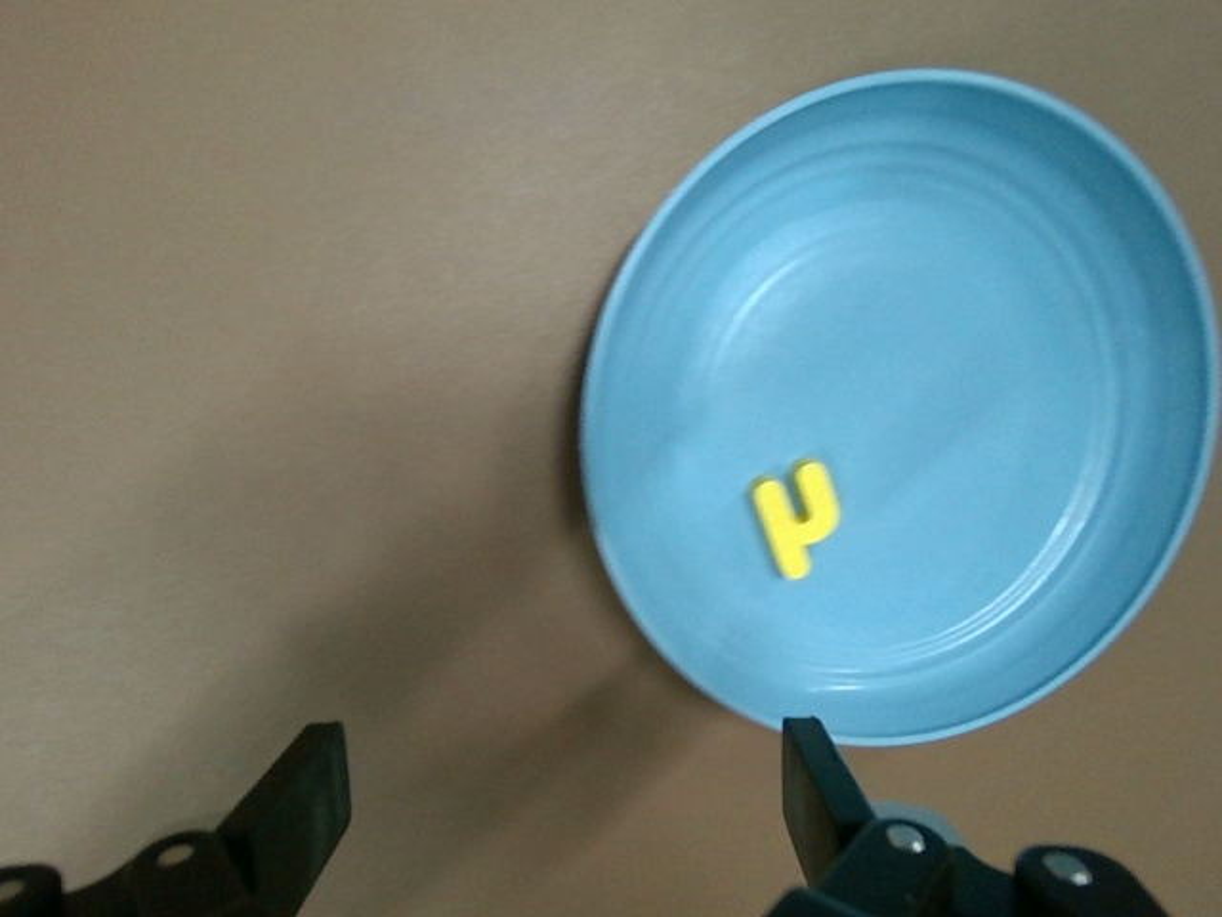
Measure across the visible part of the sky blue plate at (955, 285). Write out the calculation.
Actual span ≈ 19.5 cm
Opposite edges: (899, 73), (899, 744)
Span in pixels = 744 − 73 = 671 px
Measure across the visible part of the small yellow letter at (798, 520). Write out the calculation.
Actual span ≈ 2.5 cm
Opposite edges: (765, 533), (840, 504)
Span in pixels = √((840 − 765)² + (533 − 504)²) = 80 px
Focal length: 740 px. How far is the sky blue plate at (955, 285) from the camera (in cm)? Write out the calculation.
Depth = focal length × actual span / span in pixels = 740 × 19.5 / 671 = 21.5 cm
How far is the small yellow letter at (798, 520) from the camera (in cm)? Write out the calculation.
Depth = focal length × actual span / span in pixels = 740 × 2.5 / 80 = 23.1 cm
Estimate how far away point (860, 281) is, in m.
0.225
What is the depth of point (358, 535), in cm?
22.0
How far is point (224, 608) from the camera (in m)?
0.218
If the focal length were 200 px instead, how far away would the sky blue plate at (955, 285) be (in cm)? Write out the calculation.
Depth = focal length × actual span / span in pixels = 200 × 19.5 / 671 = 5.8 cm
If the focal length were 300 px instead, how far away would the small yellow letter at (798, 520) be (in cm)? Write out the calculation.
Depth = focal length × actual span / span in pixels = 300 × 2.5 / 80 = 9.4 cm
